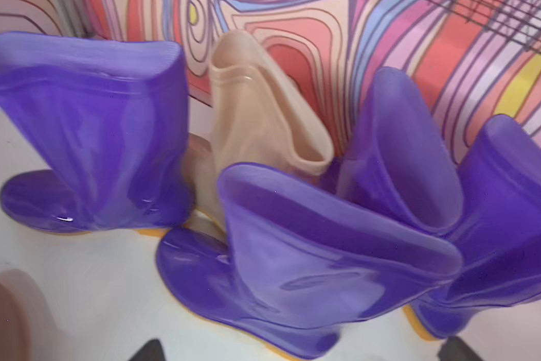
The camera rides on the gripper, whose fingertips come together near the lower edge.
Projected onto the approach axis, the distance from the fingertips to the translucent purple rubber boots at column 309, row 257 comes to 0.12 m.
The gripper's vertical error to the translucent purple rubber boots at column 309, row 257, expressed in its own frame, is 0.07 m down.
